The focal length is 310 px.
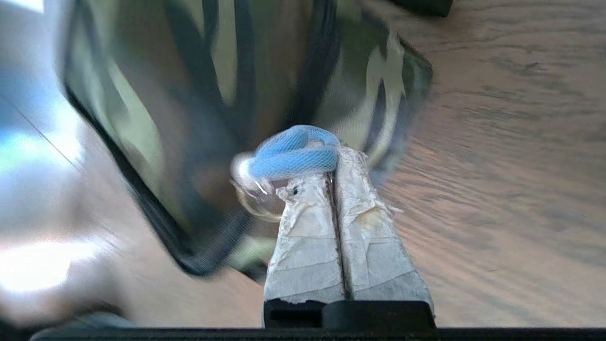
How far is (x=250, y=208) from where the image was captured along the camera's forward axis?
19.2 cm

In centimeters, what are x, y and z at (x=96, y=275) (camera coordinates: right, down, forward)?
(-46.3, 23.7, 68.8)

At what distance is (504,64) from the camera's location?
25.2cm

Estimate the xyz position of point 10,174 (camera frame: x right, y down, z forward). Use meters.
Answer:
(-0.957, 0.014, 1.004)

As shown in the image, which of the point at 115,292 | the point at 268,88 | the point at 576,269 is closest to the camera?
the point at 268,88

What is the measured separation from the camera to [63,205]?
78.7 centimetres

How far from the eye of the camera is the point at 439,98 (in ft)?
0.92

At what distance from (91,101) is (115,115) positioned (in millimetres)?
46

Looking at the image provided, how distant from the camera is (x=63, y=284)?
0.81 m

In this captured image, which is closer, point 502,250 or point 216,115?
point 216,115

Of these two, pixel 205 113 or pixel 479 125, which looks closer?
pixel 205 113

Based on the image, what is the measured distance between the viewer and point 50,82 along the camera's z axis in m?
0.83

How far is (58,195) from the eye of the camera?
80.2 cm

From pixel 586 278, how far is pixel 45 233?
111.1 centimetres

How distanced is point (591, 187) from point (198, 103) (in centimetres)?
28.6

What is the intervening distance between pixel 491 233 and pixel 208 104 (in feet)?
0.80

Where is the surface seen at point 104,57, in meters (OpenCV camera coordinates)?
(-0.181, -0.103, 0.280)

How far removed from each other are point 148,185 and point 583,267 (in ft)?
1.09

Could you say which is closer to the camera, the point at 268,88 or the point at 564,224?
the point at 268,88

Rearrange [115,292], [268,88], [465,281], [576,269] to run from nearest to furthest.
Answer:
[268,88] < [576,269] < [465,281] < [115,292]

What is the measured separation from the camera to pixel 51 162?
0.82m

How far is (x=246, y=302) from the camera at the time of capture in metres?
0.41

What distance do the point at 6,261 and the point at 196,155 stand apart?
3.903 feet
